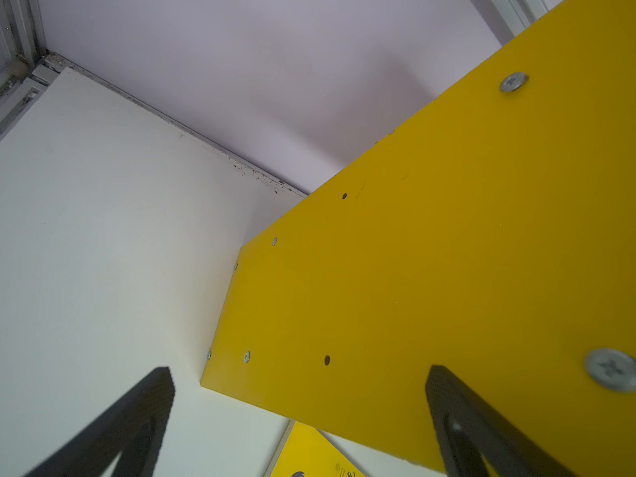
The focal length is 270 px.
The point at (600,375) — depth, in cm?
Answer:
Approximately 8.5 cm.
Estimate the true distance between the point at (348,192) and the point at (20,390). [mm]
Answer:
That's roughly 381 mm.
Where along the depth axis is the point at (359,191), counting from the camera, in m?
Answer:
Its depth is about 0.223 m.
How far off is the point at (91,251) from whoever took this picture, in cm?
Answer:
It's about 32.2 cm away.
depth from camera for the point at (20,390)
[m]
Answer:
0.255 m.
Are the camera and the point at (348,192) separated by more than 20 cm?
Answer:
Yes
